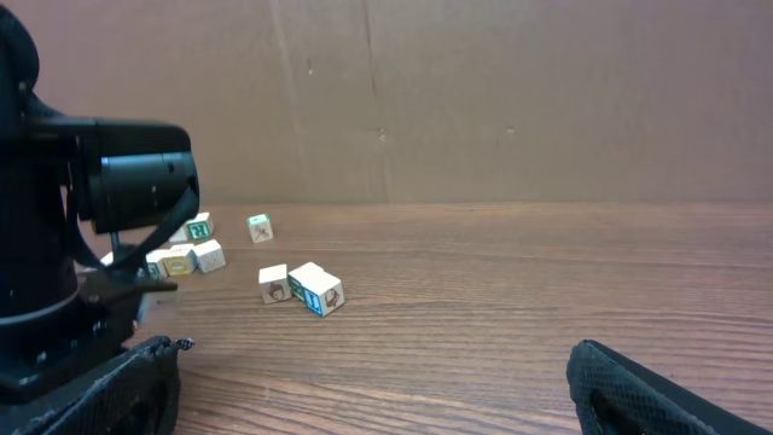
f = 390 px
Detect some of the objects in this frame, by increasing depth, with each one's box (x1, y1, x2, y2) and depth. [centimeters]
1. white toy block: [303, 271, 344, 317]; 39.6 cm
2. white toy block: [287, 262, 324, 301]; 42.5 cm
3. white toy block: [258, 265, 292, 304]; 42.9 cm
4. white toy block: [193, 239, 226, 273]; 50.6 cm
5. white toy block: [248, 214, 273, 243]; 57.1 cm

